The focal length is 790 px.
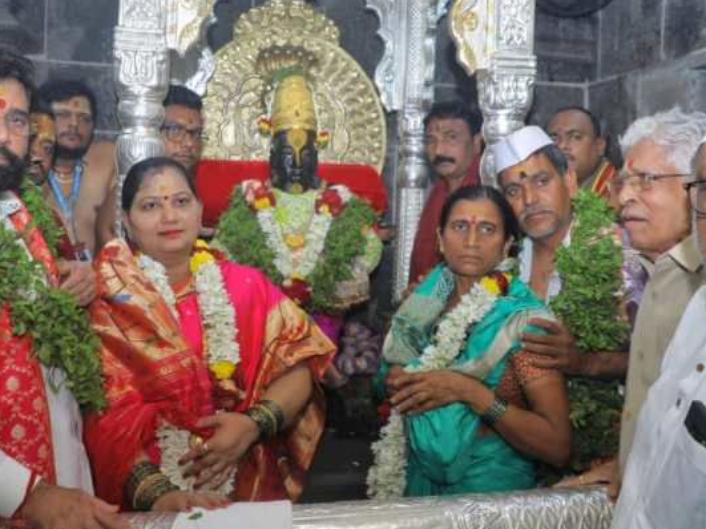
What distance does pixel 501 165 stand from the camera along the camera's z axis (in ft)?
11.3

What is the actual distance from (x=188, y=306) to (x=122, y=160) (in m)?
1.39

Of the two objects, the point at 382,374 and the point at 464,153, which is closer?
the point at 382,374

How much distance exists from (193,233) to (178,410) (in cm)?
63

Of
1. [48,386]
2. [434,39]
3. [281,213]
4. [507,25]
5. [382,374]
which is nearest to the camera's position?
[48,386]

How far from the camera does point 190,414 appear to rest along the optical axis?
2656mm

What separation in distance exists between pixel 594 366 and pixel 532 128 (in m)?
1.24

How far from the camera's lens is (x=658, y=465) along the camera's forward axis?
158 centimetres

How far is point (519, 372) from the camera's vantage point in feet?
8.72

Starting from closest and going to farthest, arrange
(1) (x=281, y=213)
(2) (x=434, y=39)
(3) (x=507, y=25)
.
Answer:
(3) (x=507, y=25)
(1) (x=281, y=213)
(2) (x=434, y=39)

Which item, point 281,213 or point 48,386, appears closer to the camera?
point 48,386

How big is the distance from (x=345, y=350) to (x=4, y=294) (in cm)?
310

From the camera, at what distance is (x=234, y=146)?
601 cm

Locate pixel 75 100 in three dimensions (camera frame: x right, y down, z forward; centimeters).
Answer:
(-165, -98, 465)

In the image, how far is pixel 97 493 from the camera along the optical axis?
2.61 metres

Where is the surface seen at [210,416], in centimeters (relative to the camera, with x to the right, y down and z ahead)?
(-47, 51, 264)

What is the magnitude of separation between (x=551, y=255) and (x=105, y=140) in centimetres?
324

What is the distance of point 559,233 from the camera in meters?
3.29

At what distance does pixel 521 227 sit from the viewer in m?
3.31

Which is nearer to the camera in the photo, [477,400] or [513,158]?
[477,400]

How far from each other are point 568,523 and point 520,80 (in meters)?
2.77

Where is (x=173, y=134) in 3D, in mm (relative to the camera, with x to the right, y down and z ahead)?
(-1177, -851, 5124)

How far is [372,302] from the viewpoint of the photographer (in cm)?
619
